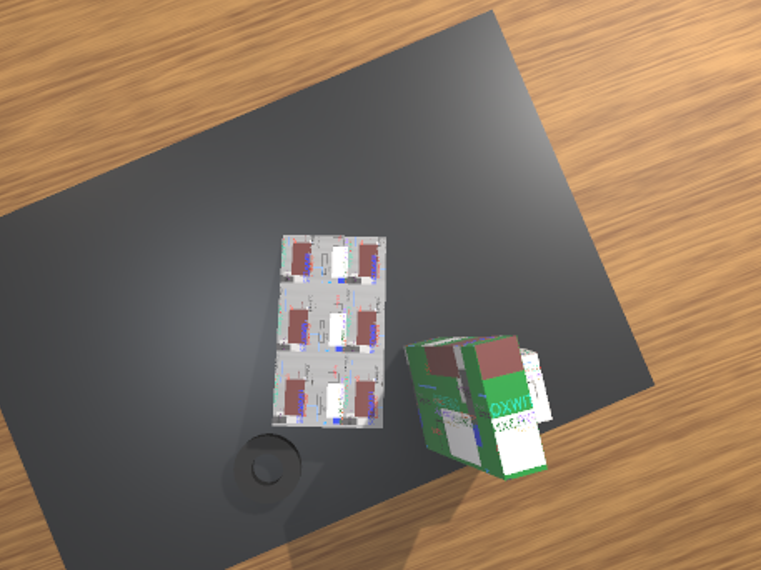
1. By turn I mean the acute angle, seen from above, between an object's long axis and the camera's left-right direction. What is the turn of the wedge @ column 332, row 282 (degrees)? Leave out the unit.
89
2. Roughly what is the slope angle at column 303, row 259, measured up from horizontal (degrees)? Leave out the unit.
17
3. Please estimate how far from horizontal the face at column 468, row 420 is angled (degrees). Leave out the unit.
78
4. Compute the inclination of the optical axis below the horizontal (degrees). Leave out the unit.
89
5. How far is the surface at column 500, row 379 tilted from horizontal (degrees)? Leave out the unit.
12
